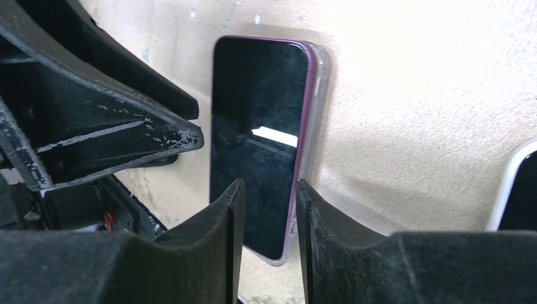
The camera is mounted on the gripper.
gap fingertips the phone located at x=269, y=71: 0.065 metres
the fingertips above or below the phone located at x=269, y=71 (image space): below
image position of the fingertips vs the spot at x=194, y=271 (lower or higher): higher
